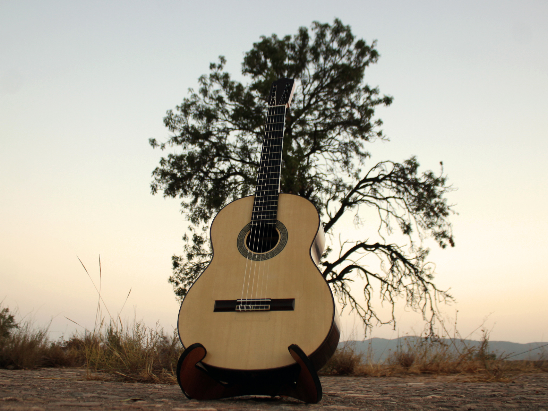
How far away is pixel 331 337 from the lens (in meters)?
2.20

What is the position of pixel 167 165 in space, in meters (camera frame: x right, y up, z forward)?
(-2.90, 1.09, 9.86)

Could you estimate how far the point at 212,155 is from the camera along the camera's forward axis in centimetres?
1000

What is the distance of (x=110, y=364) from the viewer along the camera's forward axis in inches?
148

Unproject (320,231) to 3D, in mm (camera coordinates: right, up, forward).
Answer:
(343, -192, 2756)

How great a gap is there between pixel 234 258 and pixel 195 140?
791cm

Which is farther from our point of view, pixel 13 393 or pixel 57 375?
pixel 57 375

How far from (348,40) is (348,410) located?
10627mm

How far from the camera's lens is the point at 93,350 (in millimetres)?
3743

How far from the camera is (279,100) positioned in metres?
3.69

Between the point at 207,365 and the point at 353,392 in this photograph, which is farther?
the point at 353,392

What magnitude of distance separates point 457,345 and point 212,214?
21.2ft

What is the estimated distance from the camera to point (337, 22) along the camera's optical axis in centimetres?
1067

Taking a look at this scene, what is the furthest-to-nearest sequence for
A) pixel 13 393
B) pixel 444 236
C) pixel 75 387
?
pixel 444 236 > pixel 75 387 > pixel 13 393

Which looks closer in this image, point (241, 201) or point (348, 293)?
point (241, 201)

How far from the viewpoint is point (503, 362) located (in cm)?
436

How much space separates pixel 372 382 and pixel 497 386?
1.27 metres

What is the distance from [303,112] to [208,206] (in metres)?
3.85

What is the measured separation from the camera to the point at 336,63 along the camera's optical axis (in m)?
10.7

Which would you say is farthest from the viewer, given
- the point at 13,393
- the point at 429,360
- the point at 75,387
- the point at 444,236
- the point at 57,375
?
the point at 444,236

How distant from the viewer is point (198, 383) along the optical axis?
2.23 meters

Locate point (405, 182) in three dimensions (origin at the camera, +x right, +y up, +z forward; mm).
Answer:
(3366, 601, 9540)

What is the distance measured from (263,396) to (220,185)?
7.61m
